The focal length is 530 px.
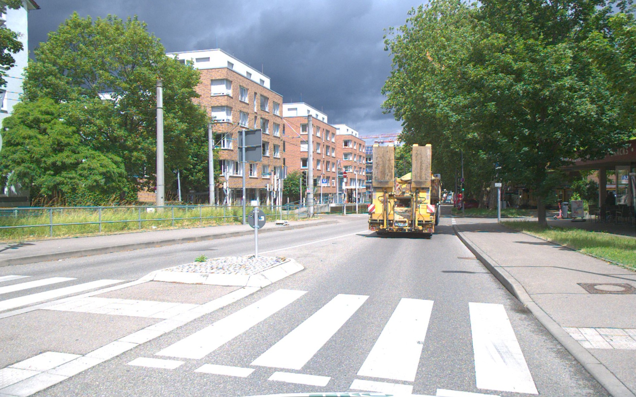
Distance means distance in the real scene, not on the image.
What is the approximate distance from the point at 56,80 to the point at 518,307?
36544mm

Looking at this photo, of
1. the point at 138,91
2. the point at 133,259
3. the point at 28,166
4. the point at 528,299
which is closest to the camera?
the point at 528,299

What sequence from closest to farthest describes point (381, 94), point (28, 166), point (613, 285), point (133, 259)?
point (613, 285) < point (133, 259) < point (28, 166) < point (381, 94)

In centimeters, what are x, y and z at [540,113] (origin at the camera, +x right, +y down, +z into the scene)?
(921, -331, 2270)

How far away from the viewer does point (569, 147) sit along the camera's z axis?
2131cm

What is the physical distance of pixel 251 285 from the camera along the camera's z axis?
903cm

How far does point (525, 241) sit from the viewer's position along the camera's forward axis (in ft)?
56.5

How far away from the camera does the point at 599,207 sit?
94.5 ft

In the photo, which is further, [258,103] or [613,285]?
[258,103]

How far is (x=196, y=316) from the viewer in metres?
6.95

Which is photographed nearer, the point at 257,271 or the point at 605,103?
the point at 257,271

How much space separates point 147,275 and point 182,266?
53.4 inches

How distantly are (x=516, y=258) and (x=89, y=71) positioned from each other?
31.9m

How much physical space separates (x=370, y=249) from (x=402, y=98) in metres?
36.2

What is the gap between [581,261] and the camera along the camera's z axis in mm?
11652

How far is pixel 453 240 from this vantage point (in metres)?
20.1

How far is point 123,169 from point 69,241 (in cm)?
2052

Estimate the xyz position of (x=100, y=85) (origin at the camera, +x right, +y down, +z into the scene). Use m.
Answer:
(-14.56, -6.85, 34.93)

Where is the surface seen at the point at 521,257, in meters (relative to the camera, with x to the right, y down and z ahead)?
(4.69, 1.41, 12.68)

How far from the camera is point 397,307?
7.72 metres

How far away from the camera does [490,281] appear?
1018 centimetres

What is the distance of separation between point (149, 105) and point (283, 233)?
63.1 ft

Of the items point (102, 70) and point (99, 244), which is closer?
point (99, 244)
